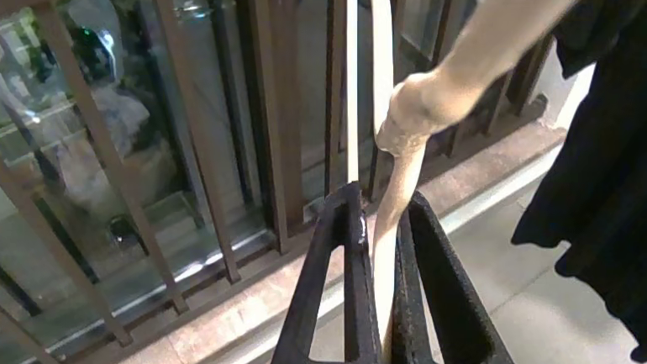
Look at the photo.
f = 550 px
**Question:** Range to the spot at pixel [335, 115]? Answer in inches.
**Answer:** 41.9

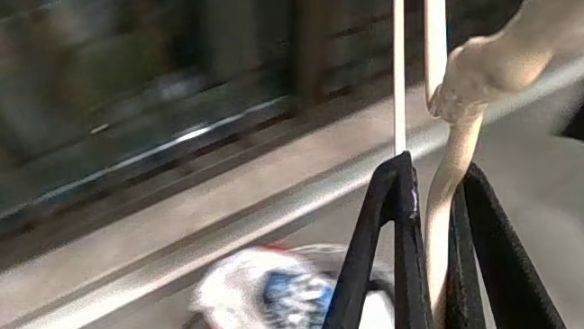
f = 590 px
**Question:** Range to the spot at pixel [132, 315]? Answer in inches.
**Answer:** 53.0

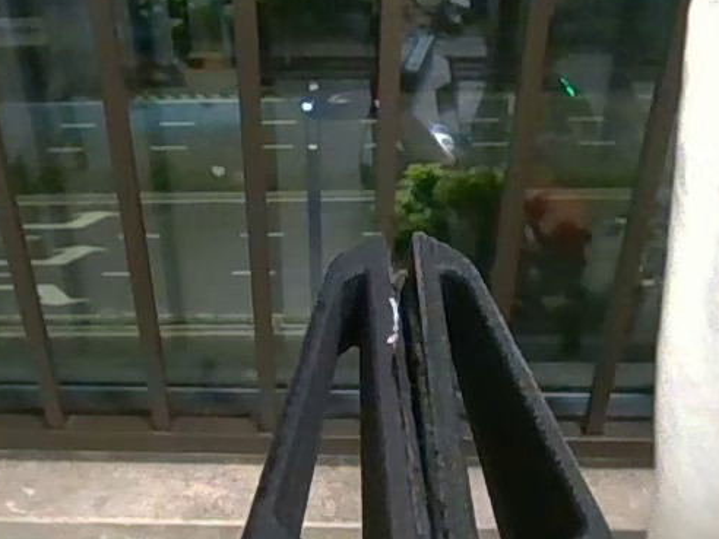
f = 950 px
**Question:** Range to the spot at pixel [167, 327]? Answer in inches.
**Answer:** 44.5

